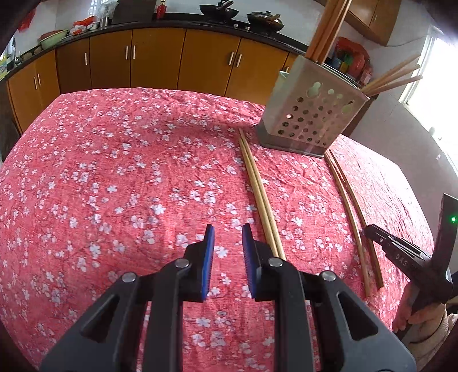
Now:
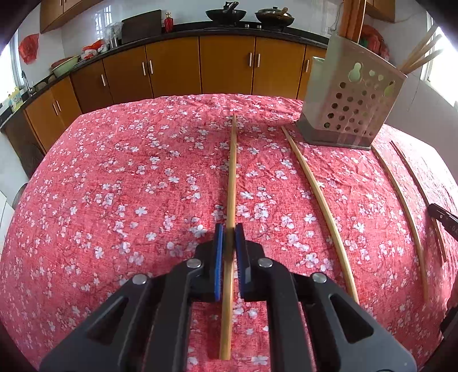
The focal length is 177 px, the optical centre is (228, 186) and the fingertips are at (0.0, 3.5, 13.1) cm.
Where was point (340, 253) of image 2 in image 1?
[275, 239]
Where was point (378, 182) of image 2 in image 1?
[323, 186]
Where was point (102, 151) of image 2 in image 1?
[80, 133]
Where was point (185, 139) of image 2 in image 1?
[155, 131]
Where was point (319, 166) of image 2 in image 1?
[267, 166]
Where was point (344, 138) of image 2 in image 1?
[297, 144]
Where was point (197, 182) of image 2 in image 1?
[160, 169]
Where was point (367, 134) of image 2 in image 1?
[321, 144]
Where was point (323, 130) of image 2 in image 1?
[276, 136]
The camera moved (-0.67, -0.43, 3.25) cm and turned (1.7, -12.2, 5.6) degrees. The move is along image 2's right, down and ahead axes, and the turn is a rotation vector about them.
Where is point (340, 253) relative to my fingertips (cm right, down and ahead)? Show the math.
Same point in image 1: (275, 239)
Lens distortion: too large to triangulate
Depth ≈ 11.2 cm
Right of the camera ≈ 8.9 cm
Down from the camera ≈ 5.3 cm
From the fingertips = (right, down, depth) − fingertips = (8.9, 5.3, 11.2) − (0.0, 3.5, 13.1) = (8.9, 1.8, -1.9) cm
Between the fingers? no
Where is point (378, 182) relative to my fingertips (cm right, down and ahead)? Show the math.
Same point in image 1: (323, 186)
Lens distortion: too large to triangulate
Depth ≈ 16.7 cm
Right of the camera ≈ 19.5 cm
Down from the camera ≈ -0.6 cm
From the fingertips = (right, down, depth) − fingertips = (19.5, -0.6, 16.7) − (0.0, 3.5, 13.1) = (19.5, -4.1, 3.6) cm
Between the fingers? no
